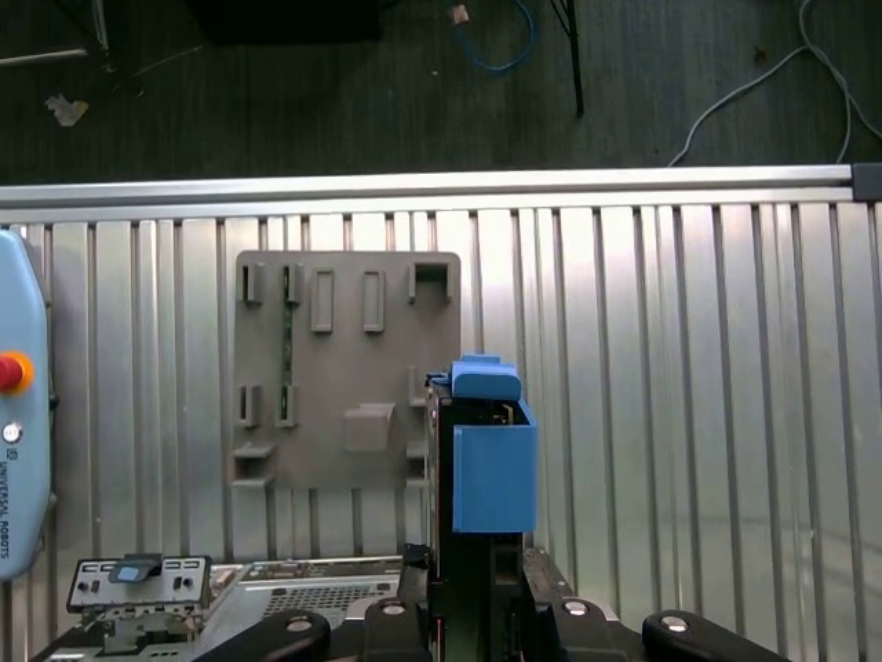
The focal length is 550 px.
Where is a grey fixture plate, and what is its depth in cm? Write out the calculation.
Pixel: (346, 366)
Endpoints: (345, 251), (345, 487)
Apparent span = 487 - 251 = 236 px
Real span ≈ 21.6 cm
Distance = focal length * real span / apparent span = 550 * 21.6 / 236 = 50.3 cm
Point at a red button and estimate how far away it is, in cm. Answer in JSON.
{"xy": [10, 373], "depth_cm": 44.0}
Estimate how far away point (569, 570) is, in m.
0.51
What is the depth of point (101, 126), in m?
1.32
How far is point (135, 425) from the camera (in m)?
0.50
